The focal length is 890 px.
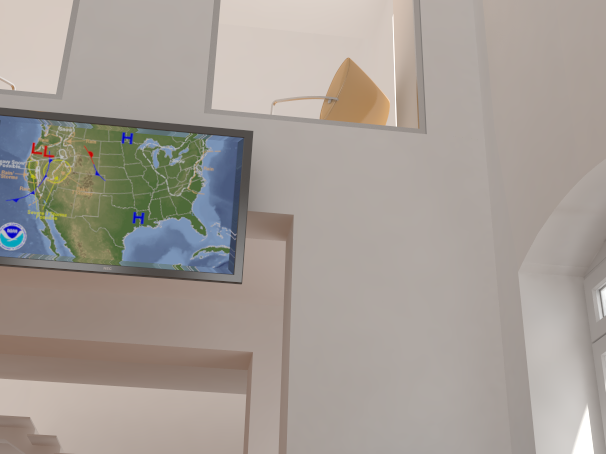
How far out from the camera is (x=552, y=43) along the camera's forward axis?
430 centimetres

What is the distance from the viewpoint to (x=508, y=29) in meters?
4.96

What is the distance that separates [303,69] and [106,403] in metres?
6.56

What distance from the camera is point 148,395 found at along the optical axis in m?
10.7

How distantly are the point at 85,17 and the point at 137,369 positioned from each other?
4587 mm

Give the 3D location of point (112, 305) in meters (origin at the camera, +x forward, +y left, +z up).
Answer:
(7.03, 1.51, -0.62)

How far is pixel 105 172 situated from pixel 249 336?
2819 millimetres

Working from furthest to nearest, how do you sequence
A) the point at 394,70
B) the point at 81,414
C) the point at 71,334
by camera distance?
the point at 81,414 > the point at 71,334 > the point at 394,70

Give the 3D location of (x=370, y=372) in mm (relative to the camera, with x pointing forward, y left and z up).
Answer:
(4518, -340, -734)

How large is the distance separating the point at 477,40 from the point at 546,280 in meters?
1.75

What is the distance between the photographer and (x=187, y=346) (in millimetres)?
6974

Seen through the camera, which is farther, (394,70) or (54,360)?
(54,360)

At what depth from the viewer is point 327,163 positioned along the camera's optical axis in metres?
5.01

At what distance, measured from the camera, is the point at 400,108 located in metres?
5.28

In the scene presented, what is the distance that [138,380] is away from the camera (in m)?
9.28

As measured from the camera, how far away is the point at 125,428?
10518mm

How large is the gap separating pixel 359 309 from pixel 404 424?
0.63 m

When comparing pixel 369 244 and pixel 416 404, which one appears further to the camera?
pixel 369 244

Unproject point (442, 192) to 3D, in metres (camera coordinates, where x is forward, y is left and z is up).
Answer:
(5.04, -0.79, 0.20)

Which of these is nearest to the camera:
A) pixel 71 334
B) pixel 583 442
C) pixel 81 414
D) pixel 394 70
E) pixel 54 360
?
pixel 583 442

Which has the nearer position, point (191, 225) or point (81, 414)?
point (191, 225)

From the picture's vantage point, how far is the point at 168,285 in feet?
22.6

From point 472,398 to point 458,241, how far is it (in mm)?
874
